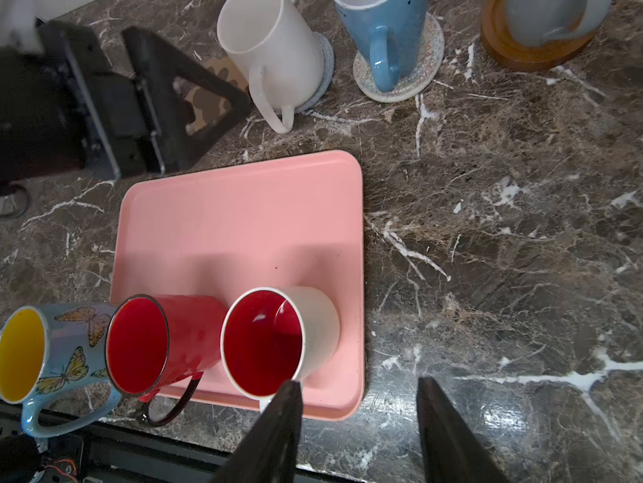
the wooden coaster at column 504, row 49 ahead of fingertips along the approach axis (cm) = 25.9
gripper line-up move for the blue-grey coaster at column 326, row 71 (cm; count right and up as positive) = (-3.8, 11.0)
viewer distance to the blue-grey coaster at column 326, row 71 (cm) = 33.8
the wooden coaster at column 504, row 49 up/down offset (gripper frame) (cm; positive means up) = 12.5
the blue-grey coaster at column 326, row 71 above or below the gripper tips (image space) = above
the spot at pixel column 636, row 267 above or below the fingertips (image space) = above
